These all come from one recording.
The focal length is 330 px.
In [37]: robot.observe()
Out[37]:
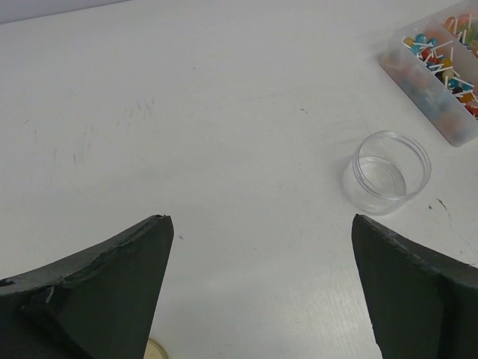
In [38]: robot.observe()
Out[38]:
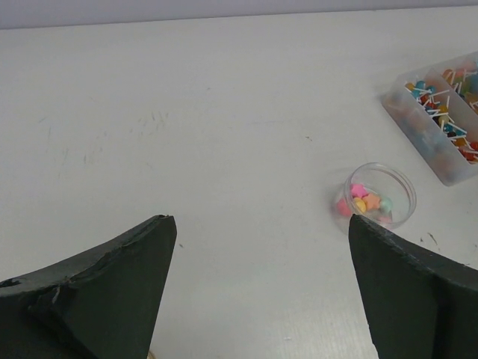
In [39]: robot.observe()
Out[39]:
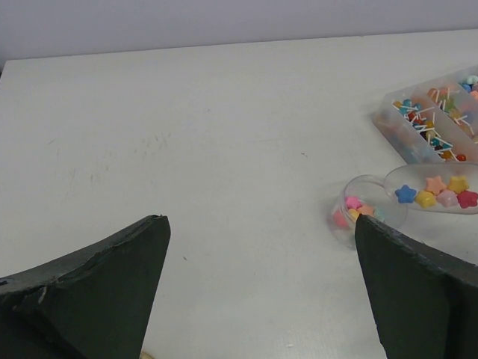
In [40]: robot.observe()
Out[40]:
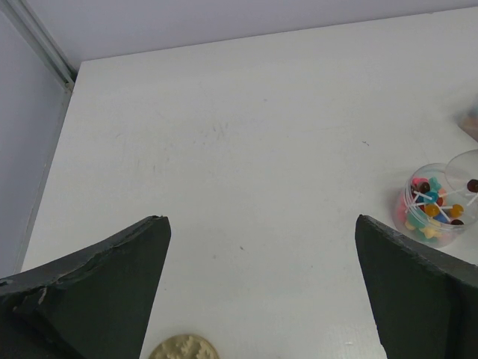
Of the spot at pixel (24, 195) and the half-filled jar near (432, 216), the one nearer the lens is the half-filled jar near (432, 216).
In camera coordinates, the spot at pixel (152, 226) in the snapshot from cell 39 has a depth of 5.1 inches.
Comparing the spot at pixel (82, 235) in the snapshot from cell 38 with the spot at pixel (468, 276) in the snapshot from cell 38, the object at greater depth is the spot at pixel (82, 235) in the snapshot from cell 38.
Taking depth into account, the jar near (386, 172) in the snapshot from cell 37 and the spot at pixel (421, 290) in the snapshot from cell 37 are 13.8 inches apart.
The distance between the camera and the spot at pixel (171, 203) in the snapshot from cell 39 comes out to 18.1 inches.
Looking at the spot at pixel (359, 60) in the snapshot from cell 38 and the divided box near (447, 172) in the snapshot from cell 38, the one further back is the spot at pixel (359, 60) in the snapshot from cell 38.
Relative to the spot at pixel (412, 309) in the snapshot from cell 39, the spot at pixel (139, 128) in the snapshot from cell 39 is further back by 17.6 inches.
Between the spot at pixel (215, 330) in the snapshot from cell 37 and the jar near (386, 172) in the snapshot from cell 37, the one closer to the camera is the spot at pixel (215, 330) in the snapshot from cell 37.
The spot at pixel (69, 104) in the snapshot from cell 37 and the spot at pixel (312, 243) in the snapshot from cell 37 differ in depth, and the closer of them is the spot at pixel (312, 243) in the snapshot from cell 37.
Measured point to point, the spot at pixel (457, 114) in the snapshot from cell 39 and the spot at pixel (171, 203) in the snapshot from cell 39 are 19.2 inches apart.
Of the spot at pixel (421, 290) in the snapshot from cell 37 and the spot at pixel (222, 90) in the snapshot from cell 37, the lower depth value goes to the spot at pixel (421, 290) in the snapshot from cell 37.
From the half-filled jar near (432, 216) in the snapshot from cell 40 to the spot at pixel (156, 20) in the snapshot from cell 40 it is 22.2 inches.
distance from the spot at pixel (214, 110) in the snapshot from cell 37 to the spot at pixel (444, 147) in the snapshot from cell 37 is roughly 12.4 inches
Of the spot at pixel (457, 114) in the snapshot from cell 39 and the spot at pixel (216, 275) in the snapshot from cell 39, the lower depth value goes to the spot at pixel (216, 275) in the snapshot from cell 39.
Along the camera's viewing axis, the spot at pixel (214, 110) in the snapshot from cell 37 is 18.2 inches out.
